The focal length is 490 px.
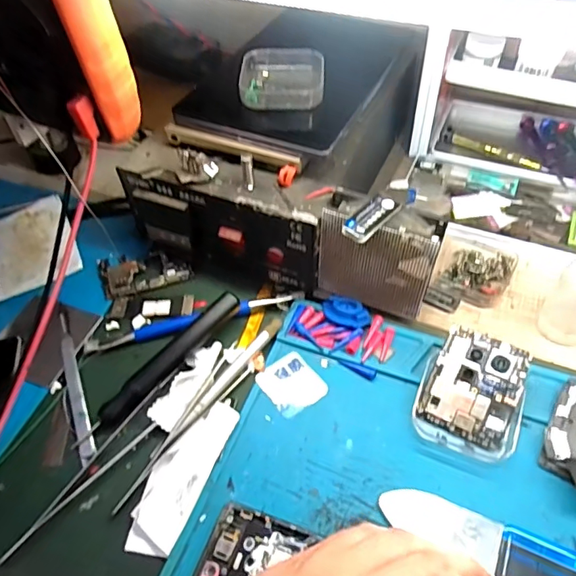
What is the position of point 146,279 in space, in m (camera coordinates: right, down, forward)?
(-0.116, -0.007, 0.403)

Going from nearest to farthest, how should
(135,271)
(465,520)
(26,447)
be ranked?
(465,520), (26,447), (135,271)

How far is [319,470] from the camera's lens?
0.30 meters

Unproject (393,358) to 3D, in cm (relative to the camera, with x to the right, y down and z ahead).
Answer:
(7.5, 5.0, 34.8)

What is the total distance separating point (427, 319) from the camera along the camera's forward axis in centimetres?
37.8

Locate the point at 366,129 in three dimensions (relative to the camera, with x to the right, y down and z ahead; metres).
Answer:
(0.064, -0.130, 0.404)

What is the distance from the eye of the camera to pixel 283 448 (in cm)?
31.3

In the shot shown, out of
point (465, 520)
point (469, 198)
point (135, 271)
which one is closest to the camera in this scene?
point (465, 520)

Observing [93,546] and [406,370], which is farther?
[406,370]

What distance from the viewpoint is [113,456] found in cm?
31.0

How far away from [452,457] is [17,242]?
0.39m

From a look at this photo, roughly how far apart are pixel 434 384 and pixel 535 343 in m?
0.10

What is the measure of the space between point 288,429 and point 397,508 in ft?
0.27

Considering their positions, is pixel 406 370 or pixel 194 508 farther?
pixel 406 370

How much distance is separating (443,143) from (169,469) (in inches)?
15.76

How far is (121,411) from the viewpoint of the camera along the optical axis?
32.7 cm

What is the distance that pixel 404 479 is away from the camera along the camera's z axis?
299mm

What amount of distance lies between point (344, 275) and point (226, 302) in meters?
0.09

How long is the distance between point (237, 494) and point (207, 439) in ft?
0.13

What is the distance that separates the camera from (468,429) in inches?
12.17

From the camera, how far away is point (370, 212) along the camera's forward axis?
0.32 metres

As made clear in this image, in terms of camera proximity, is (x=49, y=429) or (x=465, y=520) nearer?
(x=465, y=520)

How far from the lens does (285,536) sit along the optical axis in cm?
27.7
